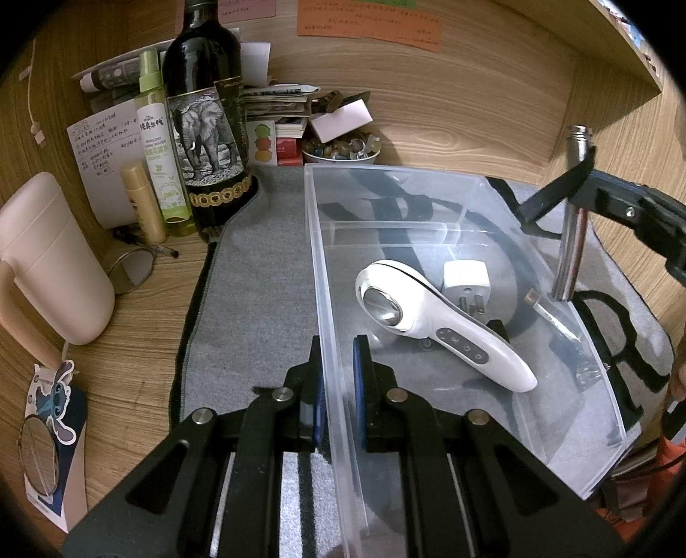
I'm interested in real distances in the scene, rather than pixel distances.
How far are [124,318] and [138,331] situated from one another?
0.095ft

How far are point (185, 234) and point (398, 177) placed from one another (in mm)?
234

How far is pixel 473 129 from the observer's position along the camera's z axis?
1.195 feet

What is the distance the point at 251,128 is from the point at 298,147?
0.196 ft

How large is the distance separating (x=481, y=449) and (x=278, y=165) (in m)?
0.309

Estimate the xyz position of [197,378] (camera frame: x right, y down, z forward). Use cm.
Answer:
(-9.8, 6.8, 15.0)

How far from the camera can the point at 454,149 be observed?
1.287 feet

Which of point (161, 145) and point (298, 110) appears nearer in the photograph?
point (161, 145)

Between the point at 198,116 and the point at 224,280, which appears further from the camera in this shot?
the point at 224,280

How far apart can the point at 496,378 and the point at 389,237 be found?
0.526 ft

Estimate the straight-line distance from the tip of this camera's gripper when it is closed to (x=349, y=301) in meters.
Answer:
0.075

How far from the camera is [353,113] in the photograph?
27.8 cm

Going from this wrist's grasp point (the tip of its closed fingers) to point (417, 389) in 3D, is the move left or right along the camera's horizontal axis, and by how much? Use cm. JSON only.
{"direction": "right", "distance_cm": 5.0}

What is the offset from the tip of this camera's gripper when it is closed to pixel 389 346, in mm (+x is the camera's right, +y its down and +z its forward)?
(33, 13, 48)

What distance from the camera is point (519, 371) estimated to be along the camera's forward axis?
0.437 feet

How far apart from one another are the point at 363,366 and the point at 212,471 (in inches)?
2.51

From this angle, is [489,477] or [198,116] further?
[198,116]

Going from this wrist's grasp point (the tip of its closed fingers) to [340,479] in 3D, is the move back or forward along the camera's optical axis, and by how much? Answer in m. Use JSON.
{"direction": "back", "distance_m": 0.065}

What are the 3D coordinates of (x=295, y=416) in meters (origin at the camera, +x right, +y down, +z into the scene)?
(-0.014, 0.042, 0.071)

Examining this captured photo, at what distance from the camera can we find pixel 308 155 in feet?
0.969

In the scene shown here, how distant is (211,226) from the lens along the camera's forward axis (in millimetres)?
230

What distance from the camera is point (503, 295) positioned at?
215mm

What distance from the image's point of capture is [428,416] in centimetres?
6.6

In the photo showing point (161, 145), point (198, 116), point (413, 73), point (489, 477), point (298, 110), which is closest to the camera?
point (489, 477)

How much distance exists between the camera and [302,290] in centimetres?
20.7

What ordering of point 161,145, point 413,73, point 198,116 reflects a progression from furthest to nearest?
1. point 413,73
2. point 161,145
3. point 198,116

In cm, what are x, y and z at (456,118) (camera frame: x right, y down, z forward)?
(19.0, -26.5, 35.0)
